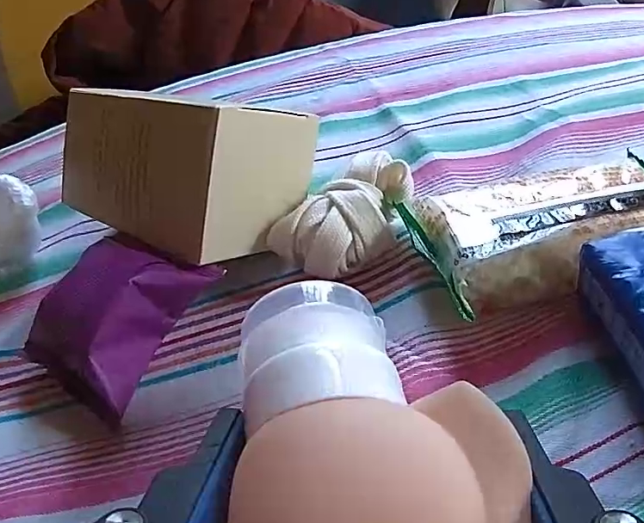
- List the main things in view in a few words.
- Cardboard box, purple packet, knotted cloth, clear-wrapped packet, blue package, white cylindrical object, striped cloth
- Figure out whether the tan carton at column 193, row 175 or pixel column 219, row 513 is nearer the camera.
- Pixel column 219, row 513
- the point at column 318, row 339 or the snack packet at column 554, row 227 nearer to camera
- The point at column 318, row 339
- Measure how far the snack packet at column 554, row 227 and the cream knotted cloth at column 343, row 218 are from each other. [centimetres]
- 6.6 cm
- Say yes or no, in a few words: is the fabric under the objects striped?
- Yes, it's striped.
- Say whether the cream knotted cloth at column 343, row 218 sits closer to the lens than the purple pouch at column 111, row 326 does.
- No
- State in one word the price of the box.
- Unknown
